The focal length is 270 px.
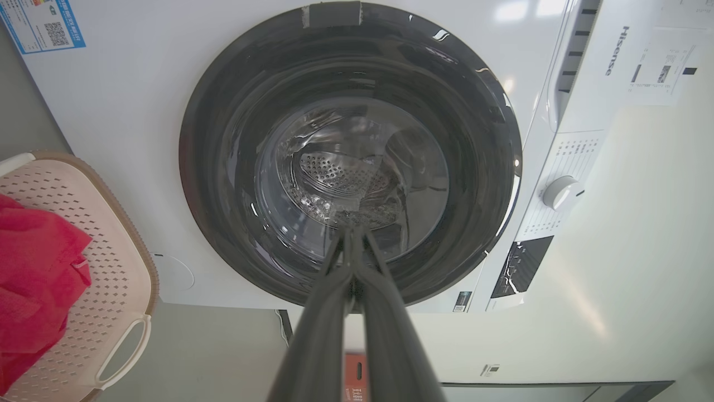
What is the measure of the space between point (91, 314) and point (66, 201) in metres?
0.18

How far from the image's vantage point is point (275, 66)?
0.31m

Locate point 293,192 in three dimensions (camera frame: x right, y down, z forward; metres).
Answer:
(-0.100, -0.003, 0.443)

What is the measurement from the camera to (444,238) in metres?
0.43

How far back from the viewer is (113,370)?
1.182ft

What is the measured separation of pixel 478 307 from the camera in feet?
1.80

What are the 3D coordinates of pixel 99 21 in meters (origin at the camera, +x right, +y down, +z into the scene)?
(-0.301, -0.205, 0.304)

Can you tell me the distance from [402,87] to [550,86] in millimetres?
184

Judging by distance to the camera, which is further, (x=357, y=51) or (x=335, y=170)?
(x=335, y=170)

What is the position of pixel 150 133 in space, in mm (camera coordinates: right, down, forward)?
(-285, -86, 374)

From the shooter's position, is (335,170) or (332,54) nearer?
(332,54)

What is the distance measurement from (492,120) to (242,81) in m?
0.30

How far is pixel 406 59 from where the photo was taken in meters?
0.31

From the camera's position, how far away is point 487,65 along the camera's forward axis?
305mm

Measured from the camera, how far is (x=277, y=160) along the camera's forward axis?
1.324 ft

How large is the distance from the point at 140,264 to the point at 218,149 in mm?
223

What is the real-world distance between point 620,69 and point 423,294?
0.42 metres

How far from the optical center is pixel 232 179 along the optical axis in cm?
38.3

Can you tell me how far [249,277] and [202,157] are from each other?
0.665 ft

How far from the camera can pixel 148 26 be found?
12.06 inches
